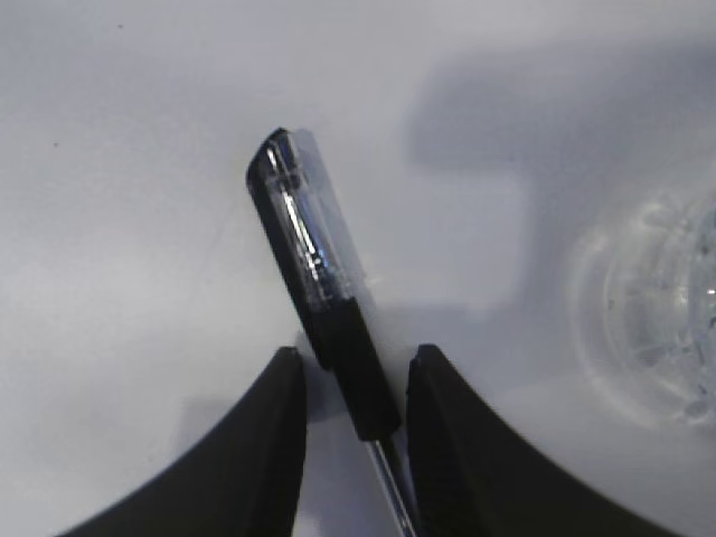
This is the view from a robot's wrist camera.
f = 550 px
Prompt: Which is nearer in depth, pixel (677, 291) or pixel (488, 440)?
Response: Pixel (677, 291) and pixel (488, 440) differ in depth, and the closer of them is pixel (488, 440).

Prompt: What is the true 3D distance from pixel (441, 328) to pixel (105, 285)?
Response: Measured in 3D, the distance from pixel (441, 328) to pixel (105, 285) is 7.6 cm.

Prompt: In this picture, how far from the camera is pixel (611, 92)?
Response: Pixel (611, 92) lies at roughly 12.9 cm from the camera.

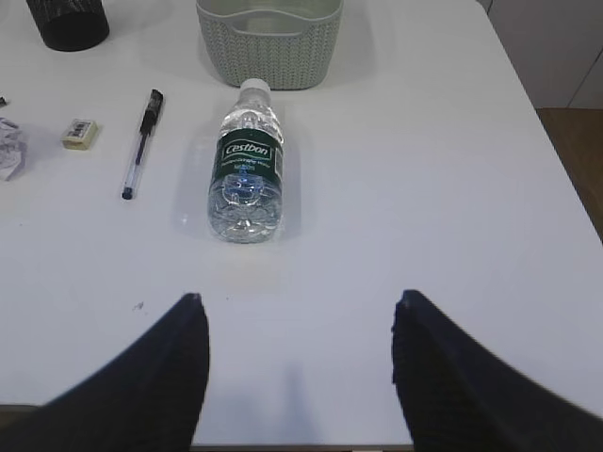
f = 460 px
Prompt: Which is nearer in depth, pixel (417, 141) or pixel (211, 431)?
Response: Pixel (417, 141) and pixel (211, 431) differ in depth, and the closer of them is pixel (211, 431).

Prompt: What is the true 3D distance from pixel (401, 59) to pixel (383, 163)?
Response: Measured in 3D, the distance from pixel (401, 59) to pixel (383, 163) is 18.4 cm.

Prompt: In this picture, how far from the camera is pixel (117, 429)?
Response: Pixel (117, 429) lies at roughly 6.5 cm from the camera.

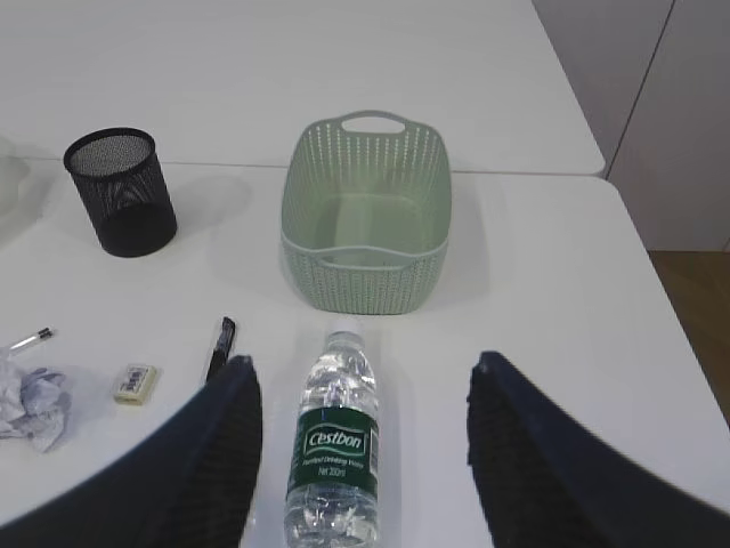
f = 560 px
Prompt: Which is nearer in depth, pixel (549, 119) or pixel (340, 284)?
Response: Pixel (549, 119) and pixel (340, 284) differ in depth, and the closer of them is pixel (340, 284).

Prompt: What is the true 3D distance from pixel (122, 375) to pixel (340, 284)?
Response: Measured in 3D, the distance from pixel (122, 375) to pixel (340, 284) is 20.1 cm.

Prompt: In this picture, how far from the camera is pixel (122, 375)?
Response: Pixel (122, 375) lies at roughly 48.1 cm from the camera.

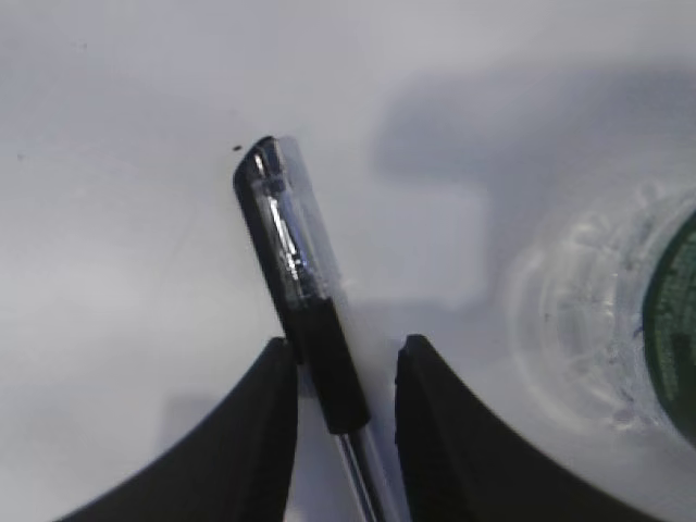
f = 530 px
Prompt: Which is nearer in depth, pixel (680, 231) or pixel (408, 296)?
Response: Pixel (680, 231) and pixel (408, 296) differ in depth, and the closer of them is pixel (680, 231).

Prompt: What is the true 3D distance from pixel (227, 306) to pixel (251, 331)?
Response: Measured in 3D, the distance from pixel (227, 306) to pixel (251, 331) is 0.9 cm.

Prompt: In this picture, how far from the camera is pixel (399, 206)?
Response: Pixel (399, 206) lies at roughly 13.8 cm from the camera.

